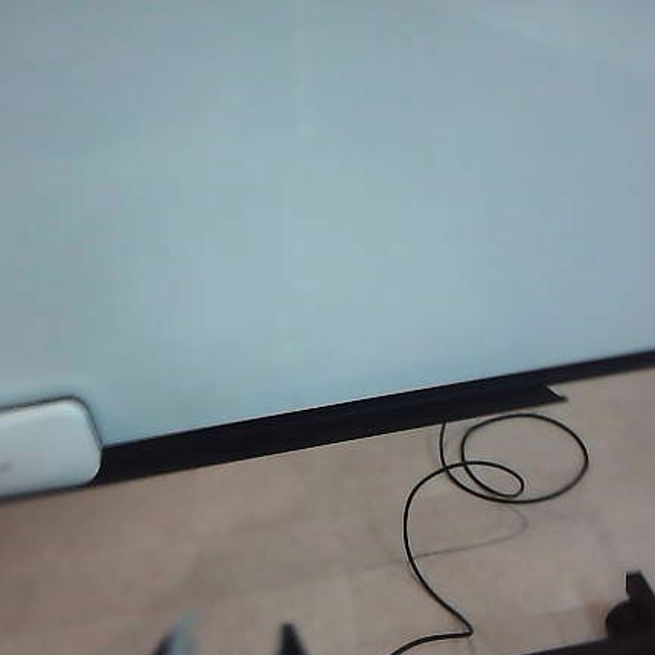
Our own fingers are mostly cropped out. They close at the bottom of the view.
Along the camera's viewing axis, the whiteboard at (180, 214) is 42.9 cm out.
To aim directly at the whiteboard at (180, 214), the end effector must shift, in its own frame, down.
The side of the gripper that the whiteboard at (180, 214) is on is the left.
